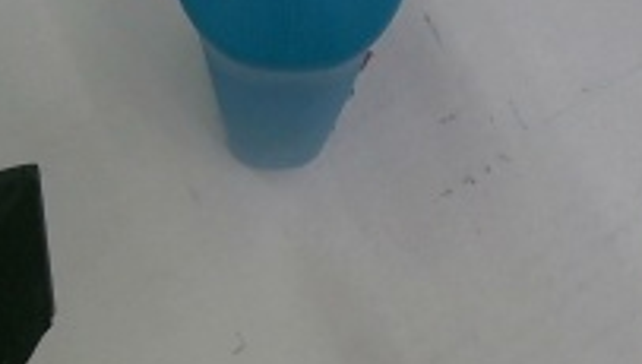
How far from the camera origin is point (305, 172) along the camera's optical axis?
0.287 metres

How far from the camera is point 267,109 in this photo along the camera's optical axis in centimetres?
17.4

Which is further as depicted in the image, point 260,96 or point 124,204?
point 124,204

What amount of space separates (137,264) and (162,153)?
46 mm

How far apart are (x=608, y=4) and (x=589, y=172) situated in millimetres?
76

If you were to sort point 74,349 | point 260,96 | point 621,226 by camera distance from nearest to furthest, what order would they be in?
point 260,96, point 74,349, point 621,226

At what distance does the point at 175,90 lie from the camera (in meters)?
0.286

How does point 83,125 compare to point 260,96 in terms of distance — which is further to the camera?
point 83,125

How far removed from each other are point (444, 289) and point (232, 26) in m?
0.187

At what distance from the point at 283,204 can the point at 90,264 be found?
0.082 meters

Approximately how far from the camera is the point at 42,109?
0.280 metres

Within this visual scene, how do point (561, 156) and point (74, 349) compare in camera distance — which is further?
point (561, 156)

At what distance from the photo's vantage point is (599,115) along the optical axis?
302 mm

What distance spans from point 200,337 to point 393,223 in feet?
0.299

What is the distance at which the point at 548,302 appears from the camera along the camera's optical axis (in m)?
0.291

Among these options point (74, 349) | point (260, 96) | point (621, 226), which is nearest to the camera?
point (260, 96)

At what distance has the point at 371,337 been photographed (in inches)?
11.14

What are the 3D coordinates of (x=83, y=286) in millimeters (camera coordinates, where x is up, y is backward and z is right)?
(-42, -275, -96)

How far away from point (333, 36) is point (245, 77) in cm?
2.5

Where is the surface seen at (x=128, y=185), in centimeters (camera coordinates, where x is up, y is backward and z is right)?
(-0.1, -28.0, -8.0)

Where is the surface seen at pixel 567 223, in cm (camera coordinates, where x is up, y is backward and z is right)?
(-1.7, -29.5, 10.4)

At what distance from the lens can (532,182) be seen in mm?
296

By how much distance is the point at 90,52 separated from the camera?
28.4 centimetres
